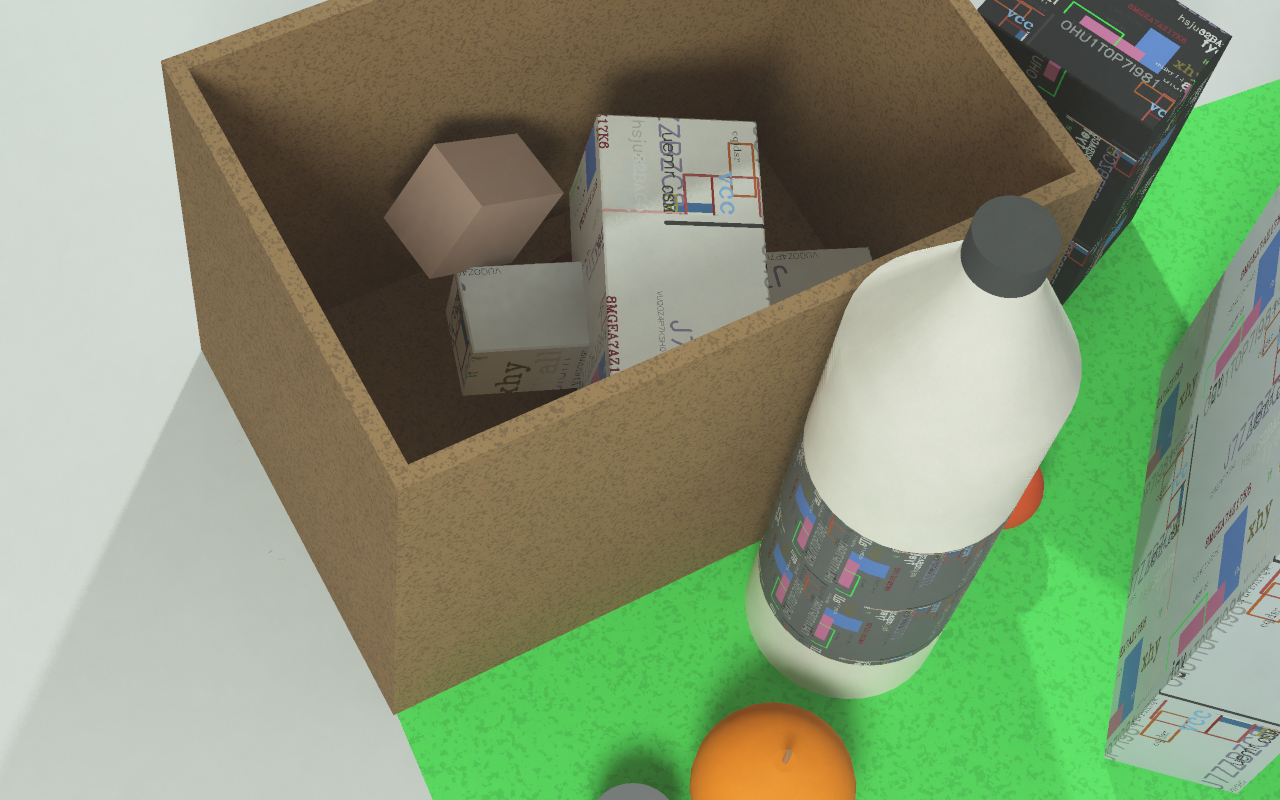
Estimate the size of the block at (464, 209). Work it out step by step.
Actual size ≈ 6.8 cm
Edges: (410, 252), (533, 155)
Size in the image = sqrt((533 - 410)^2 + (252 - 155)^2) = 157 px
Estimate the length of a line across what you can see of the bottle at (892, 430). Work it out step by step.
Actual size ≈ 8.4 cm
Edges: (815, 392), (1021, 495)
Size in the image = sqrt((1021 - 815)^2 + (495 - 392)^2) = 230 px
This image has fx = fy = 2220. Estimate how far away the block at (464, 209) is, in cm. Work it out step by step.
Depth = focal length * actual size / size in the image = 2220 * 6.8 / 157 = 96.2 cm
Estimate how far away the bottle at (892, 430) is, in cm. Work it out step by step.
Depth = focal length * actual size / size in the image = 2220 * 8.4 / 230 = 81.1 cm
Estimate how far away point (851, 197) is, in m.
1.037
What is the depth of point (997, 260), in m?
0.721
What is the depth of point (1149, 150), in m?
0.987
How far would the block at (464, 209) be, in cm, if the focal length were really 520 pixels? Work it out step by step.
Depth = focal length * actual size / size in the image = 520 * 6.8 / 157 = 22.5 cm
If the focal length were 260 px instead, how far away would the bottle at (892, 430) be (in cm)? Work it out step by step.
Depth = focal length * actual size / size in the image = 260 * 8.4 / 230 = 9.5 cm
